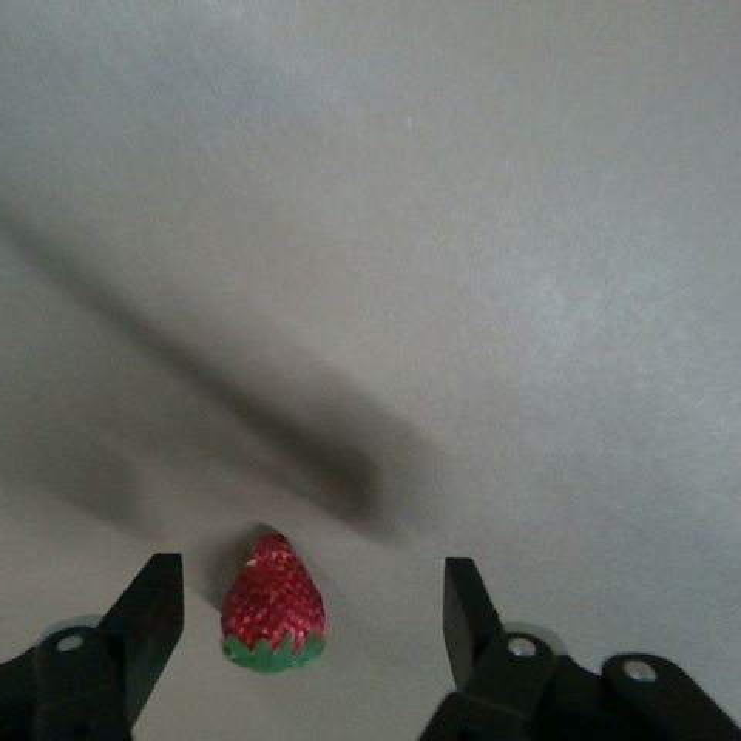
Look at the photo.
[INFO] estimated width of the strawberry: 3 cm
